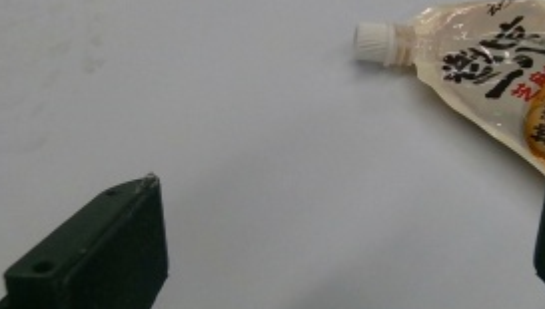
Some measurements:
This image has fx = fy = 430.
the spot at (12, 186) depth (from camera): 19.7 cm
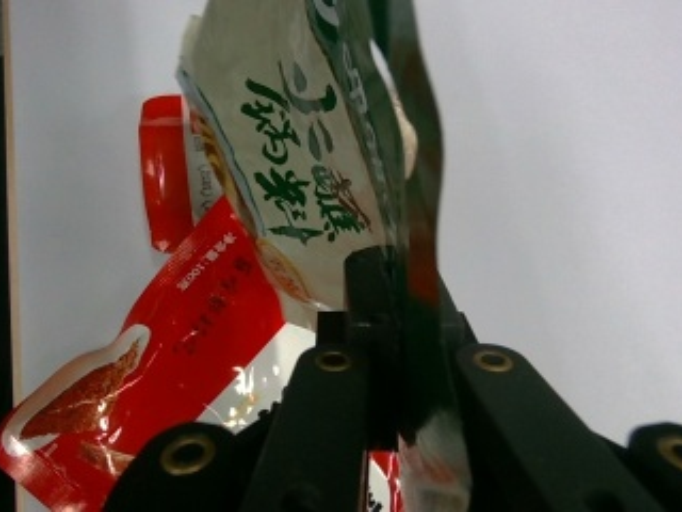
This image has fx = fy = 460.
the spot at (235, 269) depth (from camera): 22.7 cm
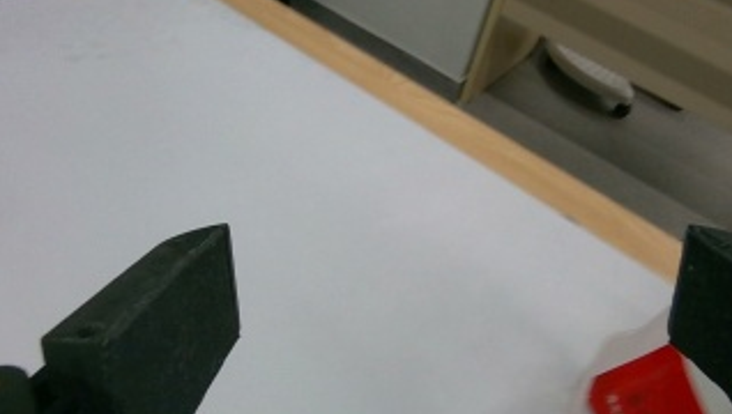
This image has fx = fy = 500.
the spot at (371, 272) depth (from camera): 35.2 cm
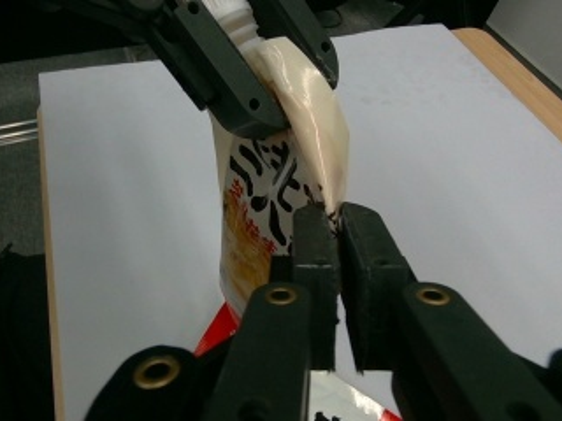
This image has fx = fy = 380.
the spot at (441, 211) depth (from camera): 33.5 cm
